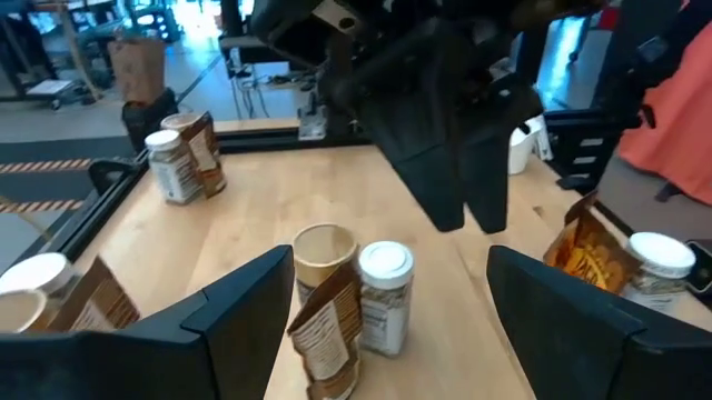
The depth at the white-lidded jar @ column 386, row 262 is 29.1cm.
In this image, the depth of the tan-lidded jar @ column 325, row 243 is roughly 31.7cm.
The tan-lidded jar @ column 325, row 243 lies to the gripper's left.
